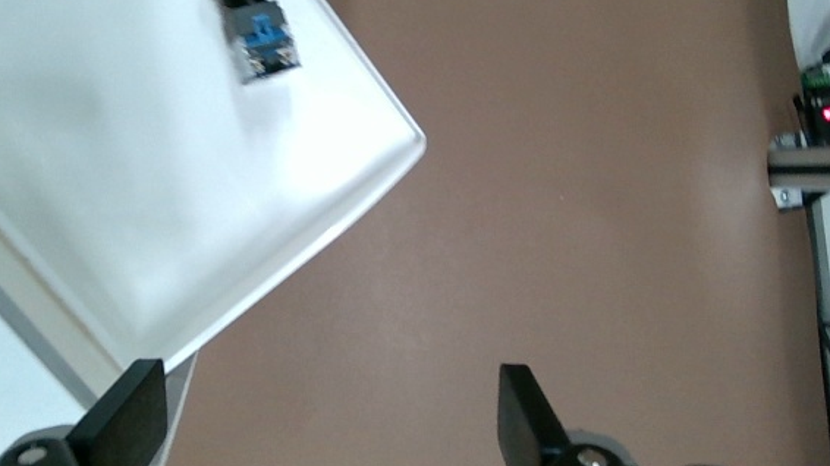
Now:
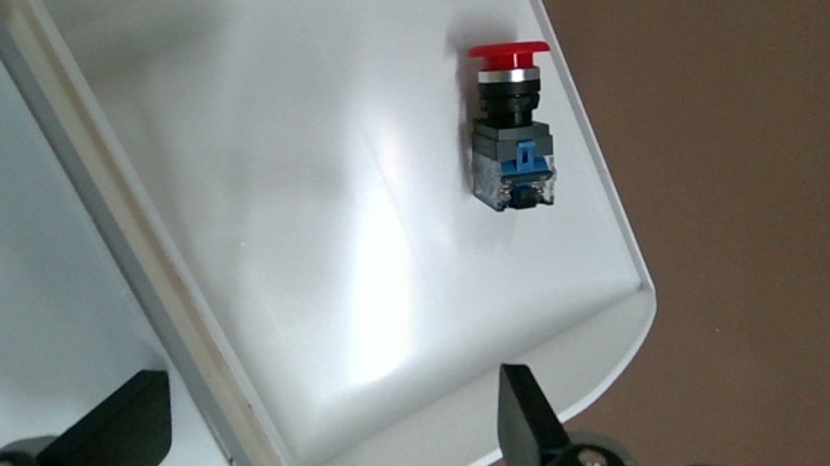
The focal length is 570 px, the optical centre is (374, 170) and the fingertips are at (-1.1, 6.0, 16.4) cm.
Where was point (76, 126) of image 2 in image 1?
out of view
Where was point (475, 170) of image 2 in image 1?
[239, 58]
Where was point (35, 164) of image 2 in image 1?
out of view
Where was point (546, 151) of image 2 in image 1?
[280, 21]
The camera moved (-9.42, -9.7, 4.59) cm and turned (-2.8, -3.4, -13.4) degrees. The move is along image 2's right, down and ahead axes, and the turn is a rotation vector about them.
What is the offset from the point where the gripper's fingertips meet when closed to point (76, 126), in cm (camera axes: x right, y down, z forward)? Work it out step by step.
In image 1: out of view, so can't triangulate
Estimated depth ≈ 16.5 cm
Right of the camera = (x - centre x) · depth / focal length = (76 - 374) · 16.5 / 570 = -8.6 cm
Down from the camera = (y - centre y) · depth / focal length = (126 - 170) · 16.5 / 570 = -1.3 cm
From the fingertips = (right, down, depth) - fingertips = (-8.6, -1.3, 16.5) - (-1.1, 6.0, 16.4) = (-7.5, -7.3, 0.1) cm
Is that point where the fingertips would close? no
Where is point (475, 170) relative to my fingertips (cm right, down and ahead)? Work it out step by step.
In image 1: (239, 58)
Lens distortion: small
Without the rotation = (239, 58) rotated by (2.8, 3.4, 13.4) degrees = (305, 6)
Disparity in x = 305 - 475 = -170 px
Pixels from centre = 305 - 374 = -69 px
Depth = (focal length · move right - pixels from centre · move ahead) / disparity = (570 · (-9.42) - (-69) · 4.59) / (-170) = (-5369.4 - (-316.71)) / (-170) = -5052.69 / (-170) = 29.7 cm
Right of the camera = (x - centre x) · depth / focal length = (475 - 374) · 29.7 / 570 = 5.3 cm
Down from the camera = (y - centre y) · depth / focal length = (170 - 170) · 29.7 / 570 = 0.0 cm
From the fingertips = (right, down, depth) - fingertips = (5.3, 0.0, 29.7) - (-1.1, 6.0, 16.4) = (6.4, -6.0, 13.3) cm
Is that point where the fingertips would close? no
